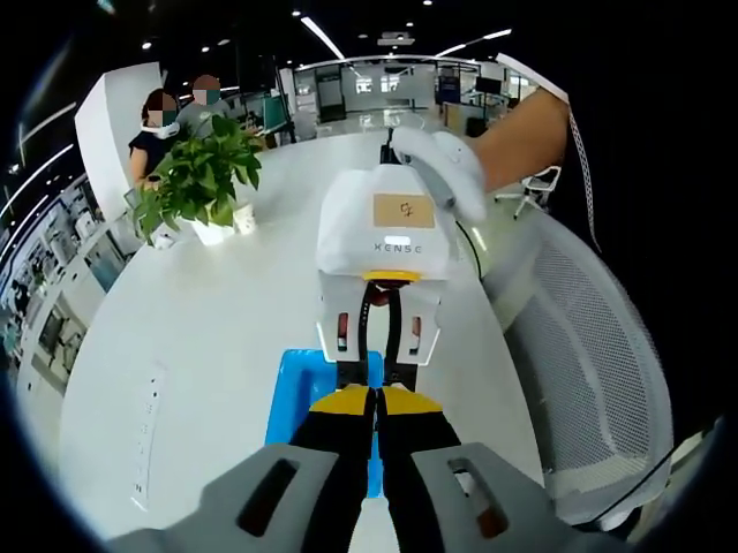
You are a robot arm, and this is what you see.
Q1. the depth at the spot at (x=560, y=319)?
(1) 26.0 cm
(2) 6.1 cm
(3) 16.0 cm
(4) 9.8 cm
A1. 1

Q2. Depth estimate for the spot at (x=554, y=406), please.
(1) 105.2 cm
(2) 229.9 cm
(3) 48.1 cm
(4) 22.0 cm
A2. 4

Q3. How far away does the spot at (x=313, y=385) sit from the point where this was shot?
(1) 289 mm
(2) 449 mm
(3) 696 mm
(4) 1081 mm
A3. 1

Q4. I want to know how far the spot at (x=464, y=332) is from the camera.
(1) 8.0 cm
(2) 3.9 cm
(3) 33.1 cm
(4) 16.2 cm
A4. 3

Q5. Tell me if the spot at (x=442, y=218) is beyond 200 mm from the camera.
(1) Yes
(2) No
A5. 2

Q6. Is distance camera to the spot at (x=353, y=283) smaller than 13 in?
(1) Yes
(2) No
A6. 1

